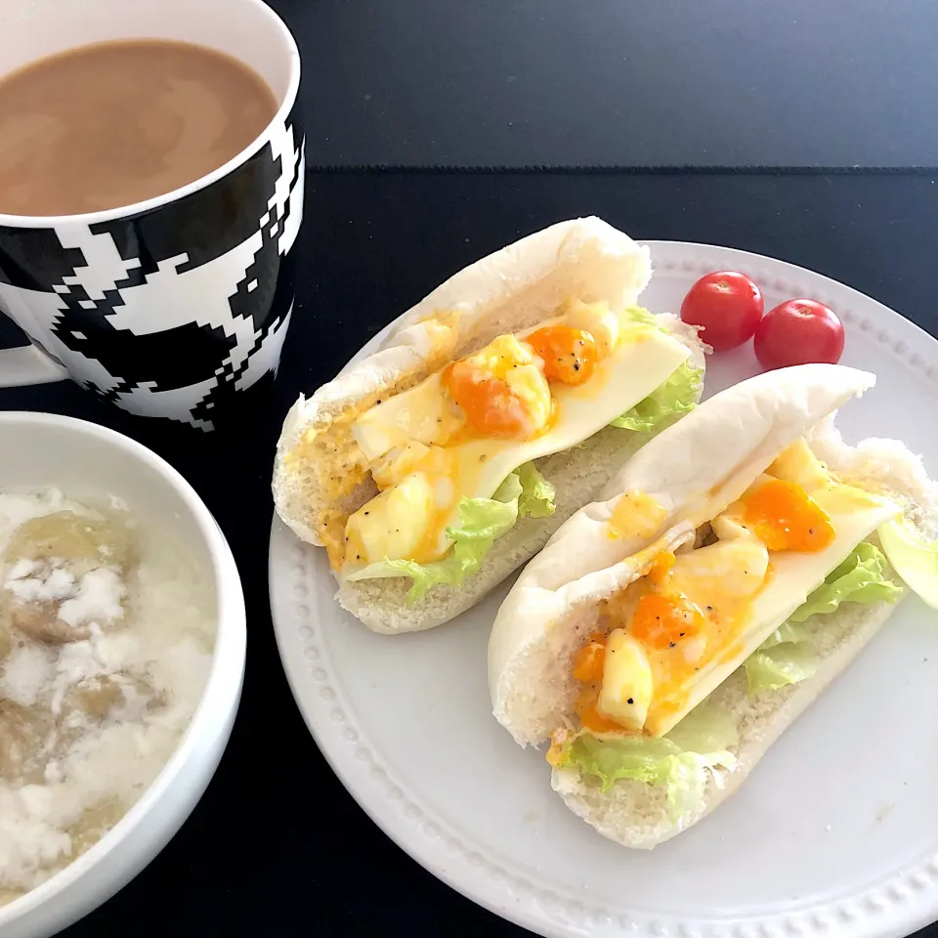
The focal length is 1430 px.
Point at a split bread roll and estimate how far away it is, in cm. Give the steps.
Pixel: (419, 362)
Edges: (328, 555), (648, 262)
Apparent span = √((648 − 328)² + (555 − 262)²) = 434 px
Actual span ≈ 12.0 cm
Distance from the camera = focal length × actual span ÷ apparent span = 1430 × 12.0 ÷ 434 = 39.5 cm
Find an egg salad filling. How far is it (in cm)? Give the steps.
Pixel: (720, 624)
Edges: (579, 771), (855, 487)
Apparent span = √((855 − 579)² + (771 − 487)²) = 396 px
Actual span ≈ 10.1 cm
Distance from the camera = focal length × actual span ÷ apparent span = 1430 × 10.1 ÷ 396 = 36.5 cm
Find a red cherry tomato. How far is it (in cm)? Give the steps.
Pixel: (798, 335)
Edges: (754, 343), (842, 328)
Apparent span = √((842 − 754)² + (343 − 328)²) = 89 px
Actual span ≈ 2.6 cm
Distance from the camera = focal length × actual span ÷ apparent span = 1430 × 2.6 ÷ 89 = 41.8 cm
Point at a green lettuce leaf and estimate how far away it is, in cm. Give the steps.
Pixel: (473, 533)
Edges: (352, 580), (549, 483)
Apparent span = √((549 − 352)² + (580 − 483)²) = 220 px
Actual span ≈ 5.8 cm
Distance from the camera = focal length × actual span ÷ apparent span = 1430 × 5.8 ÷ 220 = 37.7 cm
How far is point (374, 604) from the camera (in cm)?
37.7
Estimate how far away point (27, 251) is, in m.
0.325
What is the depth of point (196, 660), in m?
0.319
